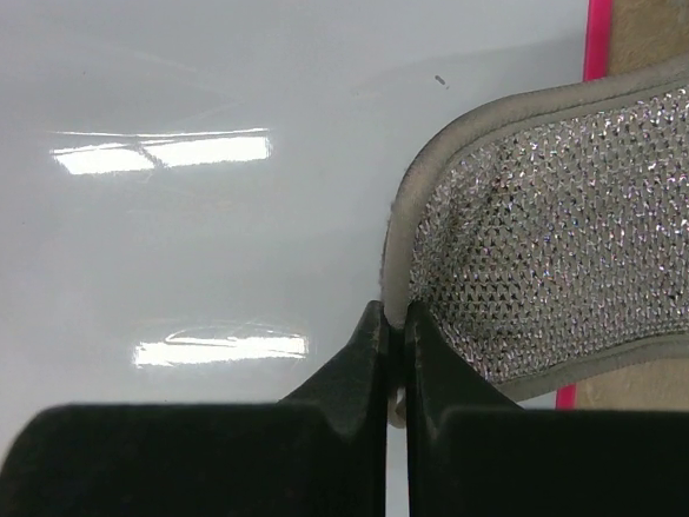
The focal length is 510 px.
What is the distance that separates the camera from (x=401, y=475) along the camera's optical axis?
95 millimetres

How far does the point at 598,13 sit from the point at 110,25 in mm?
131

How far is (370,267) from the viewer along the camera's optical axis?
0.153 metres

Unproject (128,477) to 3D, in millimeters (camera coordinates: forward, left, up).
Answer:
(32, 13, -13)

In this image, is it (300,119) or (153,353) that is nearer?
(300,119)

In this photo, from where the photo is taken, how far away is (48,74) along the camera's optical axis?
0.150m

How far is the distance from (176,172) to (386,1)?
7.5 cm

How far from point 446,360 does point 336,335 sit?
0.221ft

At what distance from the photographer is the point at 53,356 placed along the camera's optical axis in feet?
0.564

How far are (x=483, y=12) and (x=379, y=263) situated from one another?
7.4 cm

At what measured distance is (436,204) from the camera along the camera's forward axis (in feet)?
0.403

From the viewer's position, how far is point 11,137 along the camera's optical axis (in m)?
0.155

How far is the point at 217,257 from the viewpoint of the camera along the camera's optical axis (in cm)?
15.7

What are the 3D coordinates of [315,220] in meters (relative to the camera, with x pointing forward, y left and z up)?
(0.151, 0.008, 0.011)

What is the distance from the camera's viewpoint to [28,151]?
15.6 cm

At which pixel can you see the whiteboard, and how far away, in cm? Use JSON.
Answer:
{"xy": [189, 239], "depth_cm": 15.7}

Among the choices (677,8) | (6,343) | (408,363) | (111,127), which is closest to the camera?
(408,363)

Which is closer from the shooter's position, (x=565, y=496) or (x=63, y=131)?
(x=565, y=496)
